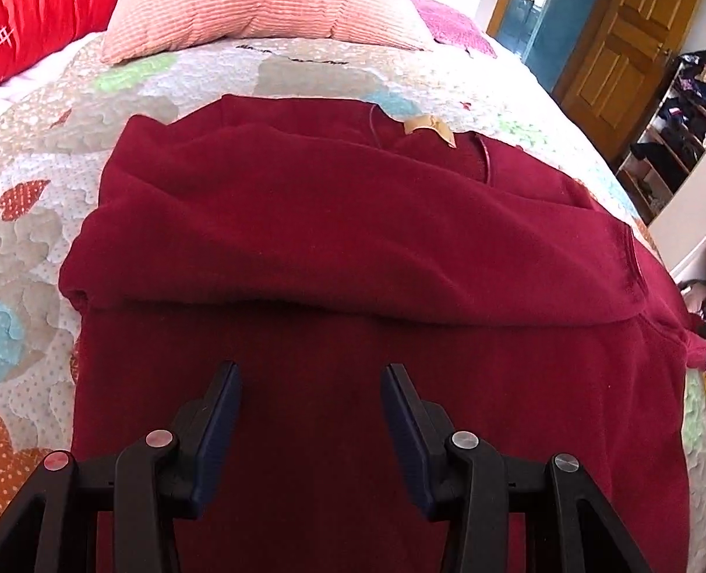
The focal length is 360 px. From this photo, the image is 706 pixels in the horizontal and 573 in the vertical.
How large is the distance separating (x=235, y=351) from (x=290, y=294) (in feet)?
0.104

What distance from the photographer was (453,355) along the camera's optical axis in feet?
0.507

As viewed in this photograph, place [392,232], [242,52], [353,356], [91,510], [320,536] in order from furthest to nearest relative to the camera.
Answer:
[242,52] > [392,232] > [353,356] > [320,536] > [91,510]

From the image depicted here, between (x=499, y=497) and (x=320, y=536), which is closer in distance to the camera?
(x=499, y=497)

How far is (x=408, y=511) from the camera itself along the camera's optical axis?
11.2cm

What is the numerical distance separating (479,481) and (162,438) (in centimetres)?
7.2

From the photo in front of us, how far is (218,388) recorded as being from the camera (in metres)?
0.098

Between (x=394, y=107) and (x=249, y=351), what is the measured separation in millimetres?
259

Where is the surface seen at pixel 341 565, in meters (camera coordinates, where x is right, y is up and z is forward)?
(-0.001, -0.095, 0.095)

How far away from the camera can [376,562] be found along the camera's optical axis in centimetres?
9.8

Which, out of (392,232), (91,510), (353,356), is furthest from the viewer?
(392,232)

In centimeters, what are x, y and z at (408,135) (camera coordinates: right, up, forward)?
(4.5, 11.6, 25.8)

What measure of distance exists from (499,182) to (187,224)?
0.730ft

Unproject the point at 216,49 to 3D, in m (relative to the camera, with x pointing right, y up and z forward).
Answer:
(-0.134, 0.251, 0.296)

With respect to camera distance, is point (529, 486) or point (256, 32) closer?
point (529, 486)

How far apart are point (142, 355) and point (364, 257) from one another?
0.340 ft

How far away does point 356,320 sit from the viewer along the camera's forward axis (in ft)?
0.496

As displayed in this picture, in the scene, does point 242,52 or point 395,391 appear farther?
point 242,52

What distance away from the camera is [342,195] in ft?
0.601

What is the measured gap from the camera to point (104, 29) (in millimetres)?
346

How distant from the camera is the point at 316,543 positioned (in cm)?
9.9

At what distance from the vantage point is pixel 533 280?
186 millimetres

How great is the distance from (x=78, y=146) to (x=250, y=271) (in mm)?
195
